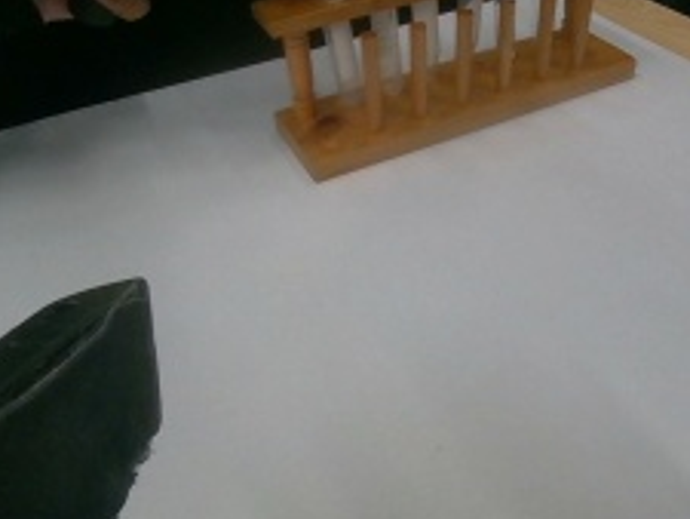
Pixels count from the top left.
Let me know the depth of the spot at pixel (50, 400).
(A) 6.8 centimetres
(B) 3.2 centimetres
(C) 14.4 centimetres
A

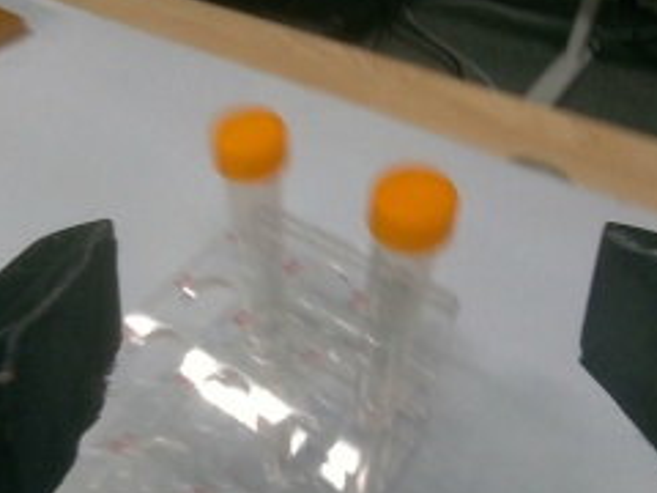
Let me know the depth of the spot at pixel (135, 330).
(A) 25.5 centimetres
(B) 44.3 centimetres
A

